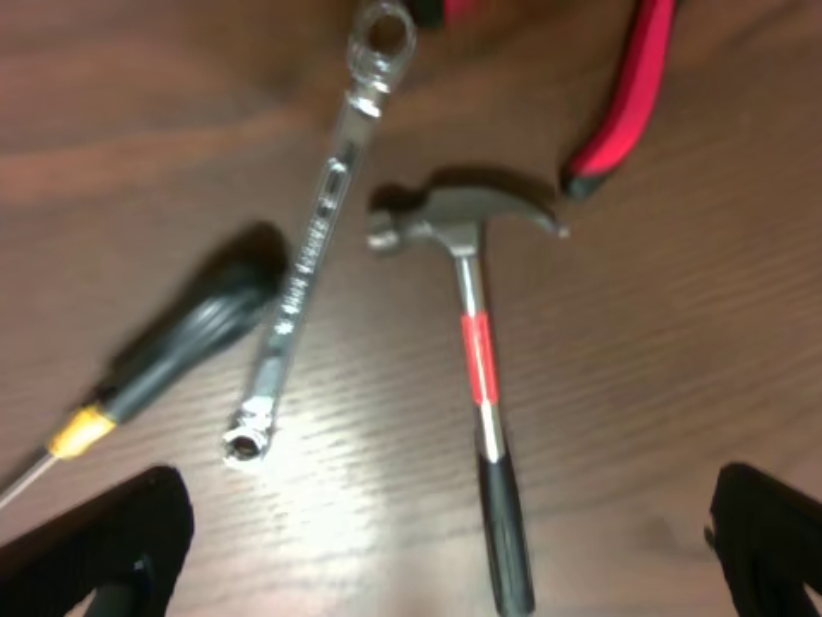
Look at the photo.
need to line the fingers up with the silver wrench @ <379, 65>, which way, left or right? left
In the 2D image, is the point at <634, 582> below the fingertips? yep
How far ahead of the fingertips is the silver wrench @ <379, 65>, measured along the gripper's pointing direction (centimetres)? 11.8 cm
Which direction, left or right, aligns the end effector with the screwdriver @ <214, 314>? left
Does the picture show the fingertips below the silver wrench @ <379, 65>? yep
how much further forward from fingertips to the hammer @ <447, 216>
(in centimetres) 11.0 cm
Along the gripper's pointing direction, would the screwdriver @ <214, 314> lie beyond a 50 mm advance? yep
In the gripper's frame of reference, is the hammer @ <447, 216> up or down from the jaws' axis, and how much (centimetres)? up by 2.1 cm
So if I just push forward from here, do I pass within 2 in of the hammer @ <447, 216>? yep
